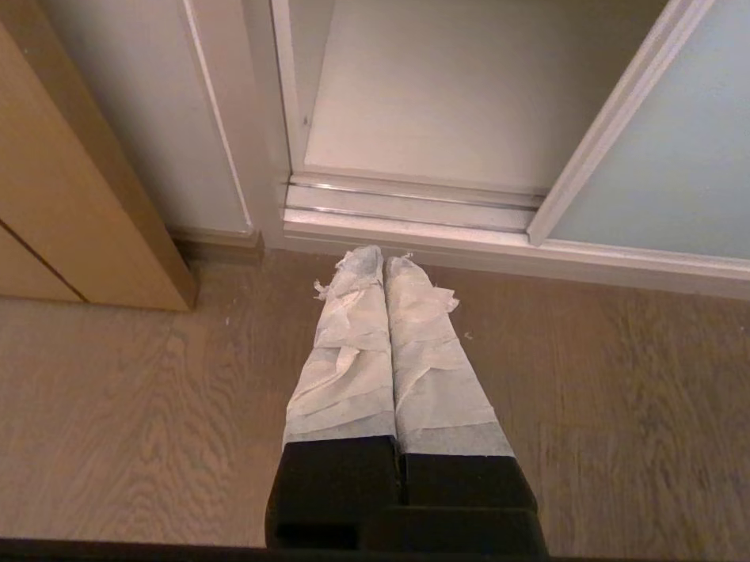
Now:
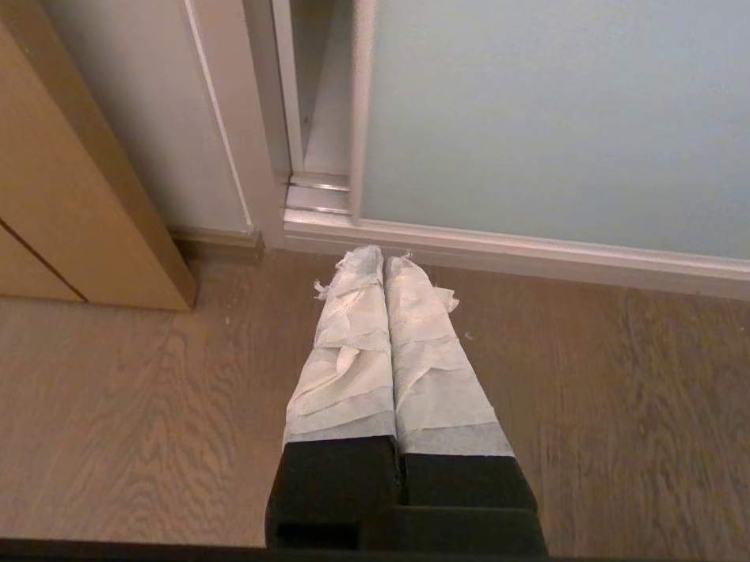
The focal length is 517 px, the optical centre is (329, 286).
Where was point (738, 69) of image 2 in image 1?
[738, 68]
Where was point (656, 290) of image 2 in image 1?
[657, 290]
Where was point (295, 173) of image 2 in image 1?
[295, 173]
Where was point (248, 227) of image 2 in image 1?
[247, 227]
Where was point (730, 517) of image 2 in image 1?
[730, 516]
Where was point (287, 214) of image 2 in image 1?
[287, 214]
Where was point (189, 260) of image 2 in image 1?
[189, 261]
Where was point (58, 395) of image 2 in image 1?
[58, 395]
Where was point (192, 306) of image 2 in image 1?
[192, 307]
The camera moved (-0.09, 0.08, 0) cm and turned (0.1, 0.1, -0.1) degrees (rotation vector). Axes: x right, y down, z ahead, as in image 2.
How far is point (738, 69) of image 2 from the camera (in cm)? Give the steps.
In image 1: (738, 68)
Lens distortion: small
With the camera's turn undone = (738, 68) rotated by (-0.1, -0.1, 0.1) degrees = (737, 70)
Disparity in x = 737 - 738 = -1 px, too small to triangulate
Depth ~ 44.9 cm
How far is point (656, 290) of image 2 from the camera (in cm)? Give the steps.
In image 1: (657, 290)
Lens distortion: small
With the camera's turn undone = (657, 290) rotated by (-0.1, -0.1, 0.1) degrees = (656, 291)
Disparity in y = 291 - 290 = 1 px, too small to triangulate
Depth ~ 77.4 cm
